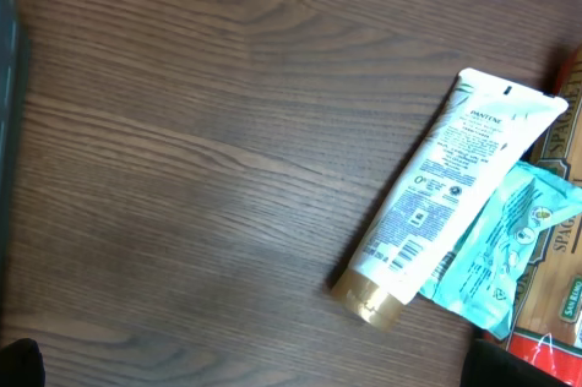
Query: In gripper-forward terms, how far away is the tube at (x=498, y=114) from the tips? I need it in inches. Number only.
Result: 8.8
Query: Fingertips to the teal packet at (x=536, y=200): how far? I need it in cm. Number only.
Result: 28.0
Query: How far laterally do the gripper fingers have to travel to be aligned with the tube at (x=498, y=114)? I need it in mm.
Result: 184 right
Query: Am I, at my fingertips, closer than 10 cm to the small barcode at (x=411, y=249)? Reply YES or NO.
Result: NO
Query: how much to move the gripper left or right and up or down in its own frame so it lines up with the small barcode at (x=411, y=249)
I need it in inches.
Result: 4.5 right; 2.5 down
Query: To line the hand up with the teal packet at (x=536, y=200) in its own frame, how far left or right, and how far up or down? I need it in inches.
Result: 8.1 right; 1.4 down
